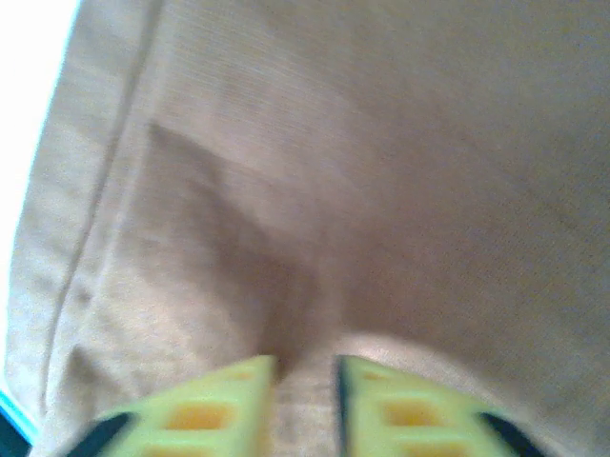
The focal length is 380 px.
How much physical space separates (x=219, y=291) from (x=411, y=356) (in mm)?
67

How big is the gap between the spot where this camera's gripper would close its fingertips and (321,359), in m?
0.03

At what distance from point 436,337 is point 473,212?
36mm

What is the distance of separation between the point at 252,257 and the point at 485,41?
3.44 inches

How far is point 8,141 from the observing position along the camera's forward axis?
17.3cm

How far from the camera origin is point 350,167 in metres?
0.10

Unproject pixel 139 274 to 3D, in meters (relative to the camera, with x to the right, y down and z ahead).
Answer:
(-0.066, 0.017, 0.148)

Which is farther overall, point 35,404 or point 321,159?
point 35,404

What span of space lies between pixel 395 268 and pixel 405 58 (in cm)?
5.4

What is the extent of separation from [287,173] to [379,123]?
3.1cm

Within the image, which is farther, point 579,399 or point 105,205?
point 105,205

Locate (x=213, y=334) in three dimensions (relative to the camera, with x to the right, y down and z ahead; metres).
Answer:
(-0.033, 0.037, 0.137)

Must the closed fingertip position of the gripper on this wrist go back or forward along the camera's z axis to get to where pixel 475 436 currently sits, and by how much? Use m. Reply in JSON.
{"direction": "back", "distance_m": 0.035}

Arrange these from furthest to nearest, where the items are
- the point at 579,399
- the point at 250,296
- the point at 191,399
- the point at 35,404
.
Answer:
1. the point at 35,404
2. the point at 250,296
3. the point at 579,399
4. the point at 191,399

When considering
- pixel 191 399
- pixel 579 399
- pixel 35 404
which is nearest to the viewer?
pixel 191 399

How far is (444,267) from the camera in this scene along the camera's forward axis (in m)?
0.10

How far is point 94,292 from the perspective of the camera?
16.6 cm

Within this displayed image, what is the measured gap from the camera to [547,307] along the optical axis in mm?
93

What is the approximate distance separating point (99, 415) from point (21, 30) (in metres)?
0.17

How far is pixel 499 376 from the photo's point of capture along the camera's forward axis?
102 millimetres

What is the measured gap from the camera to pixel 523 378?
0.10m

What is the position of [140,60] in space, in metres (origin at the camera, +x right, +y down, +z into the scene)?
(-0.057, -0.060, 0.129)

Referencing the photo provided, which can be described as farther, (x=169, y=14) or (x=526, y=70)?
(x=169, y=14)

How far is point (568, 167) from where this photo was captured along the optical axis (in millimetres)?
85

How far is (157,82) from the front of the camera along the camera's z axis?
12.6cm

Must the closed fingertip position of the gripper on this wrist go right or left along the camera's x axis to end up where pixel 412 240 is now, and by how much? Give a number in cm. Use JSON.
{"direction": "right", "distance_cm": 2.8}

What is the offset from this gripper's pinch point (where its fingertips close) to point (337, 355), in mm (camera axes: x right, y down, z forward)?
(10, 3, 23)
